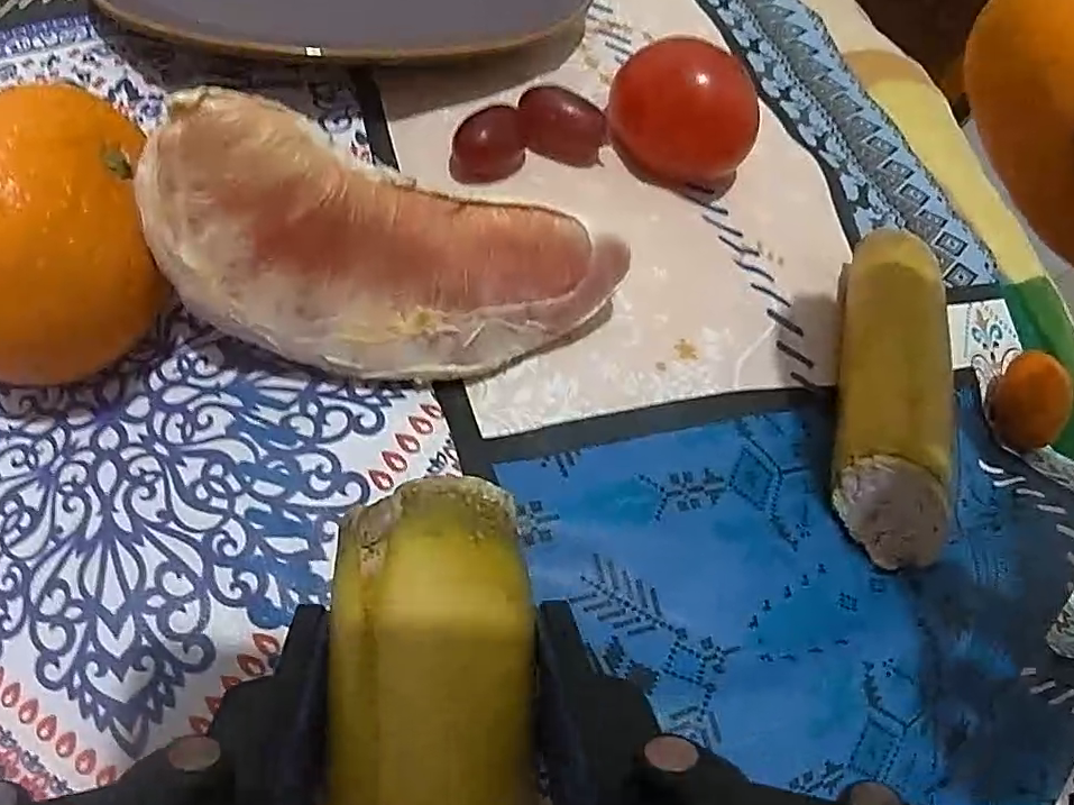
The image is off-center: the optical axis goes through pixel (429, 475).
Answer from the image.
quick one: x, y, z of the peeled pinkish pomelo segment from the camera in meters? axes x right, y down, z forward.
(-0.014, -0.035, 0.137)
